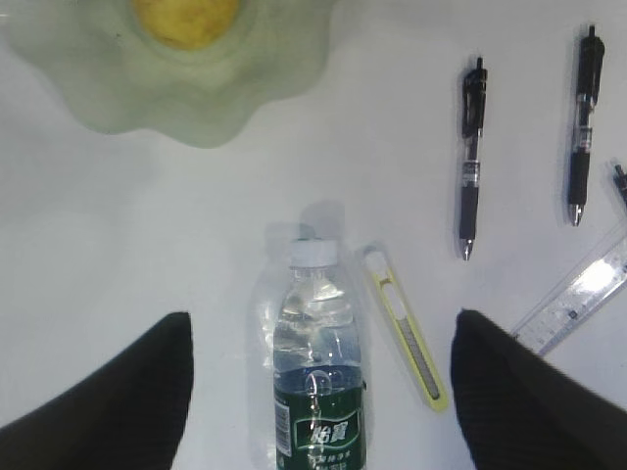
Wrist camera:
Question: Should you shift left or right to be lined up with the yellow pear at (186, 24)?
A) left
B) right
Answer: A) left

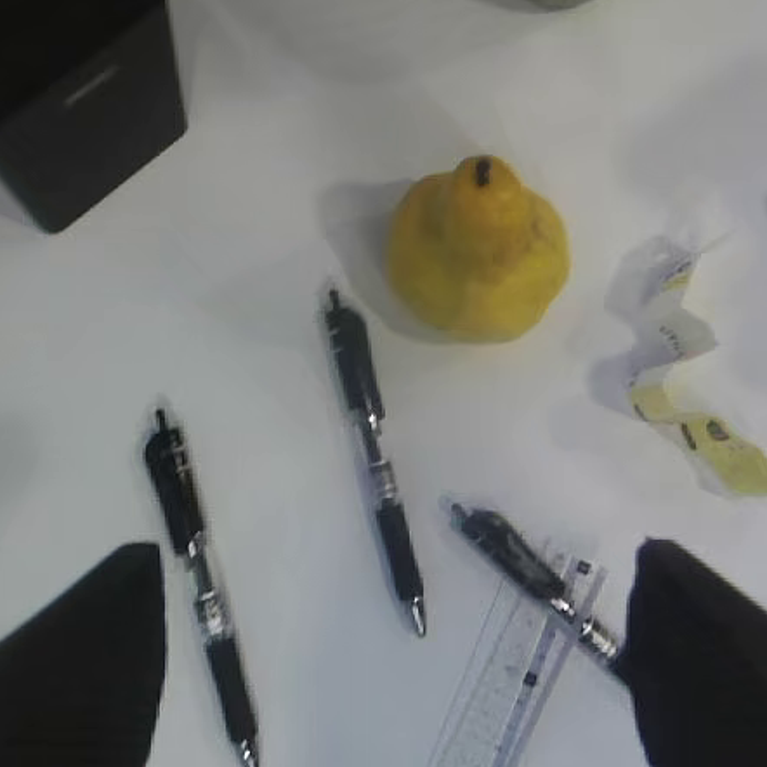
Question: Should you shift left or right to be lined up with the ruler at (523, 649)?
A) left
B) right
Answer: B) right

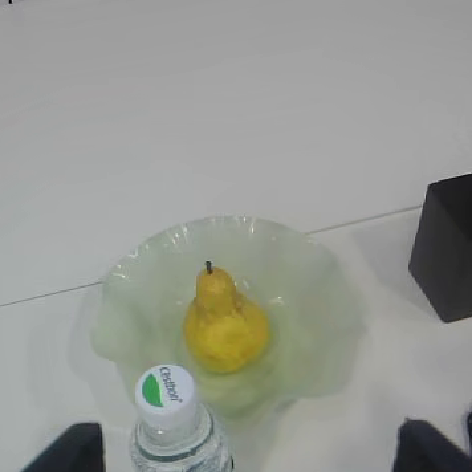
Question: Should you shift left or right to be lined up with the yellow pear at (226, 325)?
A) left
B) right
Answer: A) left

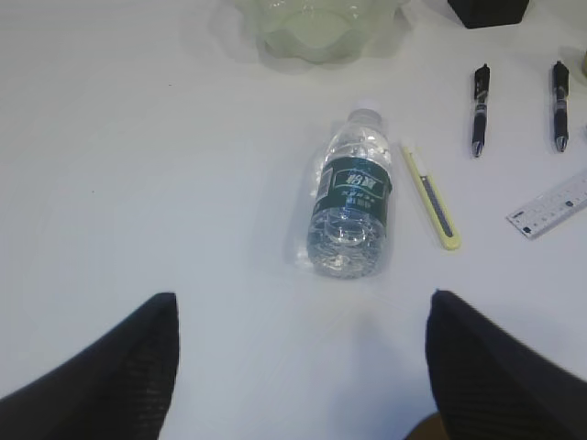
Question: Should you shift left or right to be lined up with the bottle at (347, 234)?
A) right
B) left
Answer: A) right

